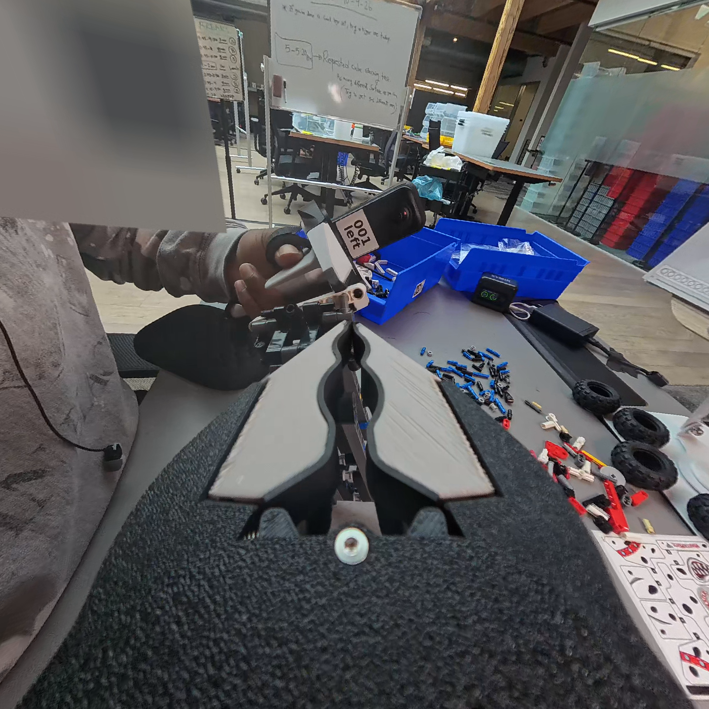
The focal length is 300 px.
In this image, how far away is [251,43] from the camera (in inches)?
147.97

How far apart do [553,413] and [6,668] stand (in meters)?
0.537

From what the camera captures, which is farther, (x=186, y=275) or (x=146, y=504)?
(x=186, y=275)

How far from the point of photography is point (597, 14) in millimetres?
4026

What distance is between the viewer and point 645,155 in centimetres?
369.6

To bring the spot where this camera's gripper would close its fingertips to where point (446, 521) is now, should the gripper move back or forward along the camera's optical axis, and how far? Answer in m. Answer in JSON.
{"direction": "back", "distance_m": 0.093}

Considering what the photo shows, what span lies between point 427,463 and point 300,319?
10.6 cm

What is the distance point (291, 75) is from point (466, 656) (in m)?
2.634

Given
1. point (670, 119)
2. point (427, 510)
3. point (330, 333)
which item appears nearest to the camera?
point (427, 510)

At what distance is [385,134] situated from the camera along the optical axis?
296.1 centimetres

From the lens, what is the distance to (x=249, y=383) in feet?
1.194

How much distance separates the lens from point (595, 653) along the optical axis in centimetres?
4.1

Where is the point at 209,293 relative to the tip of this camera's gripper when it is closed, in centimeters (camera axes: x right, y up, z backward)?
(-15.7, 5.2, -16.9)

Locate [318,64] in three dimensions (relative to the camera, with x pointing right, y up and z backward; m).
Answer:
(-0.228, 1.837, -1.882)

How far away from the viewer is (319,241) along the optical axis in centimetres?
18.4

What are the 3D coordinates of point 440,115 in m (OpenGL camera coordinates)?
(1.365, 3.792, -4.710)

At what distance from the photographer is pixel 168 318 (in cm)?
41.6

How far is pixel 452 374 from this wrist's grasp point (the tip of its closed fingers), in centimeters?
32.5

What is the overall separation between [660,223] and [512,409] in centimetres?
508.3

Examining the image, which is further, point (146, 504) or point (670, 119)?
point (670, 119)

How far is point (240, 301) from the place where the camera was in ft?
0.840

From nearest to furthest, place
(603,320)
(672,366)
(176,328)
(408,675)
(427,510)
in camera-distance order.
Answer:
1. (408,675)
2. (427,510)
3. (176,328)
4. (672,366)
5. (603,320)

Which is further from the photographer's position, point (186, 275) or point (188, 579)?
point (186, 275)

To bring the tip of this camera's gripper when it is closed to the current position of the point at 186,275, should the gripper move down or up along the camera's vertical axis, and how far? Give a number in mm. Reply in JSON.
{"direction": "up", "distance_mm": 72}

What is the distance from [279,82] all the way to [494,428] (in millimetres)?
2594

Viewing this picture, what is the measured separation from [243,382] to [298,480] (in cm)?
31.6

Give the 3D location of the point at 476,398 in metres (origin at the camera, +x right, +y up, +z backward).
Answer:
(0.164, -0.060, -0.402)
